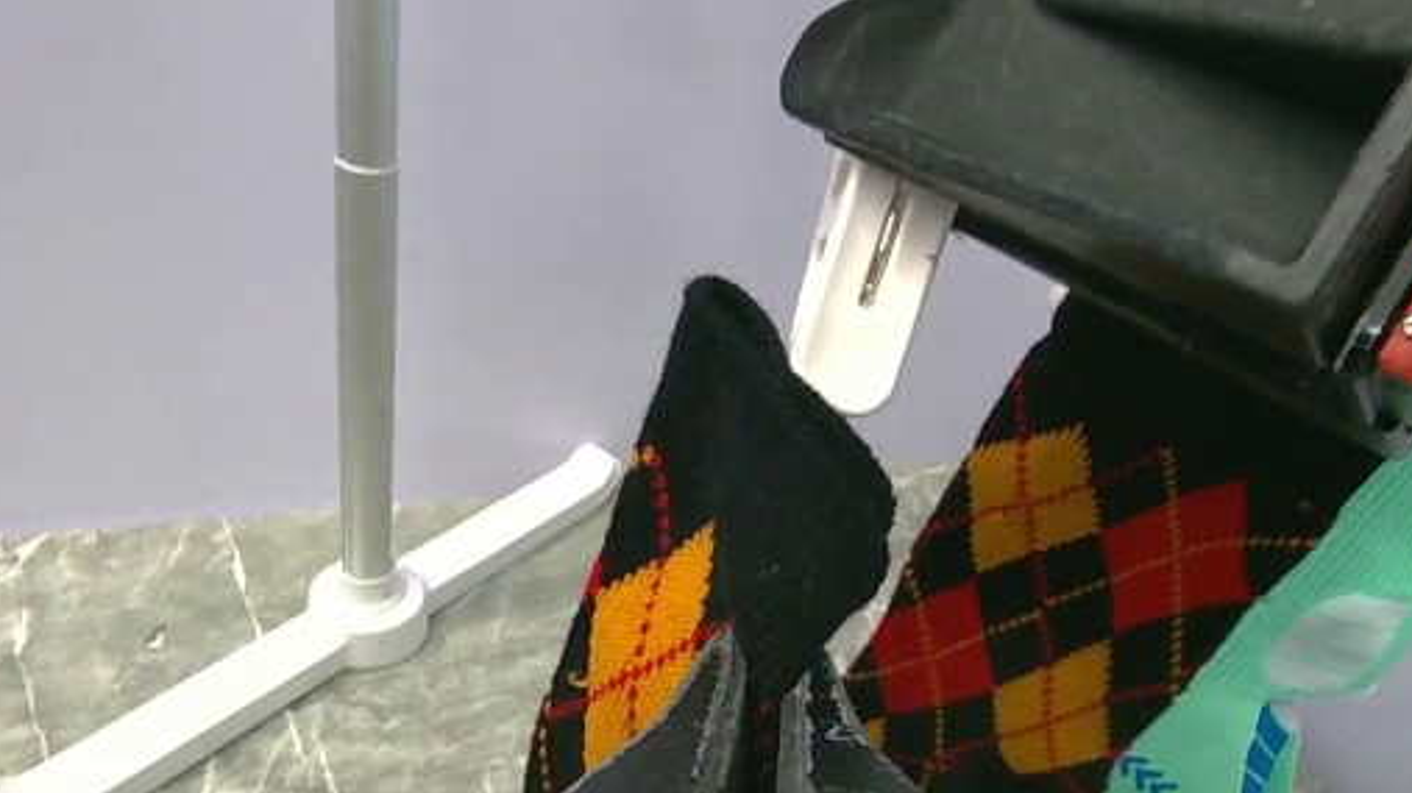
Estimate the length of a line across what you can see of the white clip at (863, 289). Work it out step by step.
Real span ≈ 1.6 cm
Opposite edges: (808, 270), (921, 310)
Span in pixels = √((921 − 808)² + (310 − 270)²) = 120 px
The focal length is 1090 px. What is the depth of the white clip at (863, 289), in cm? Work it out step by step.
Distance = focal length × real span ÷ span in pixels = 1090 × 1.6 ÷ 120 = 14.5 cm
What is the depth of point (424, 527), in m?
0.650
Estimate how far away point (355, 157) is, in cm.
41.1
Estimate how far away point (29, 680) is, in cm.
51.0
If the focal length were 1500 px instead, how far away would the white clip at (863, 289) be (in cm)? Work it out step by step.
Distance = focal length × real span ÷ span in pixels = 1500 × 1.6 ÷ 120 = 20.0 cm
